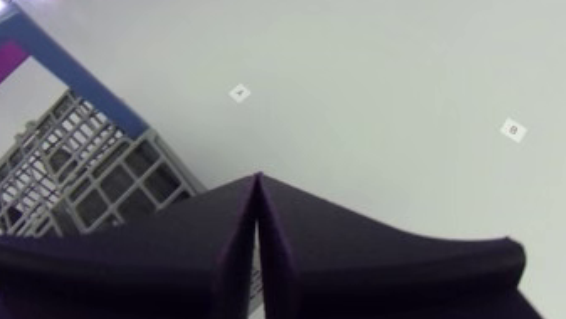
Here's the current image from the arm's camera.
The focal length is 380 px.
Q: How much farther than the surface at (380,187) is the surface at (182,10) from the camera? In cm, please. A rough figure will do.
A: 18
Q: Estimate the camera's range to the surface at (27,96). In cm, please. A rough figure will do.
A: 45
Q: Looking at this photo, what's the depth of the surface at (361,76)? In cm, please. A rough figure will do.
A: 31
